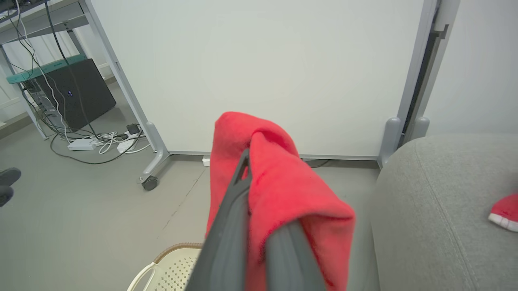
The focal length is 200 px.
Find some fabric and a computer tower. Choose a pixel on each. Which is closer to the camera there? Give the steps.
Fabric: at (445, 251), depth ≈ 22.3 cm
Computer tower: at (98, 99), depth ≈ 177.0 cm
Depths: 22.3 < 177.0
Closer to the camera: fabric
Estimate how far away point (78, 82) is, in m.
1.576
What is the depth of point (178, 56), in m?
0.659
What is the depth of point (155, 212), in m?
0.757
